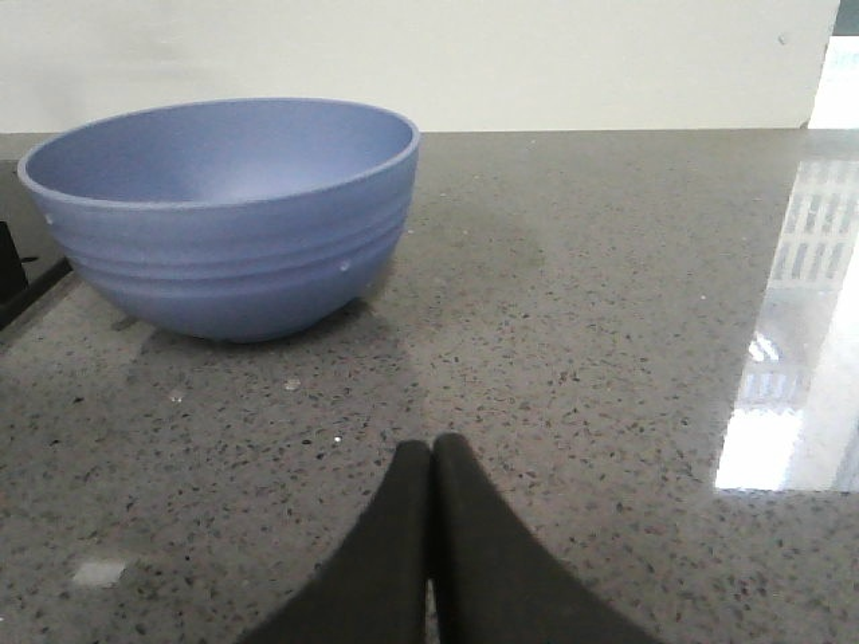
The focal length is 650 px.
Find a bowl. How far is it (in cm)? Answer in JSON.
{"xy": [222, 216], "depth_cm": 19.9}
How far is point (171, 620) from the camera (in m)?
0.161
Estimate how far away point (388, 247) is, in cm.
25.5
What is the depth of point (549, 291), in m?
0.304
